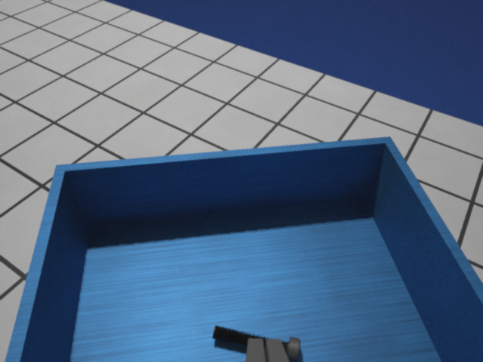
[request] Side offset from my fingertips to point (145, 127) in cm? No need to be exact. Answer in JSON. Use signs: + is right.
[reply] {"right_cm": -10}
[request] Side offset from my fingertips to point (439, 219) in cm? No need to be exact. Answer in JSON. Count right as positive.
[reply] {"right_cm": 10}
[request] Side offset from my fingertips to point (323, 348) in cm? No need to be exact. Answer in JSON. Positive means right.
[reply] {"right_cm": 4}
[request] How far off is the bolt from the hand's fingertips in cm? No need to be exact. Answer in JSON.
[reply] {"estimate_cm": 9}
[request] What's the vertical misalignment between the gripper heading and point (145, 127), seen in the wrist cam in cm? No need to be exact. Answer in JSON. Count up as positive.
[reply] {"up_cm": 9}
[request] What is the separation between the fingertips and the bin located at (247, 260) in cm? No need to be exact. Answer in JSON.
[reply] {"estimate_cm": 13}
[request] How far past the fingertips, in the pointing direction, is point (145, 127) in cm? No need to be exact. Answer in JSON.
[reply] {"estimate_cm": 23}
